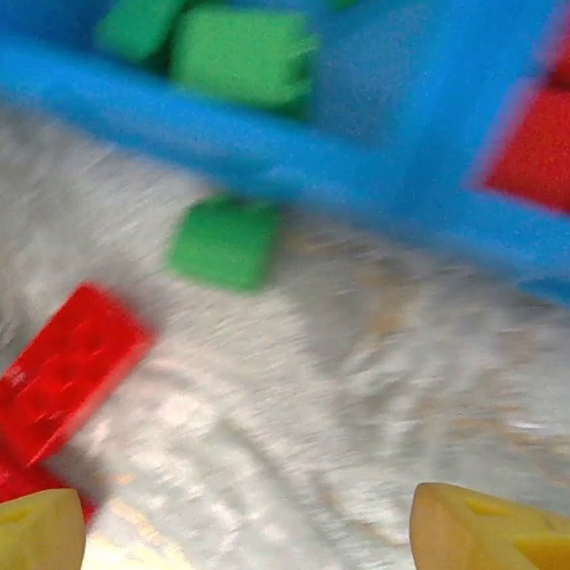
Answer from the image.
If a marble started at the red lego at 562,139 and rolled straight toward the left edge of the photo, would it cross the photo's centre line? yes
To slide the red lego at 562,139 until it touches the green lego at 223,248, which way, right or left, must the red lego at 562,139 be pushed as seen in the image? left
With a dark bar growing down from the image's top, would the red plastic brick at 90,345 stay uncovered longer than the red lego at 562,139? yes
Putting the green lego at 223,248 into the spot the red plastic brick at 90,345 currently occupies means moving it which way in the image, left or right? left
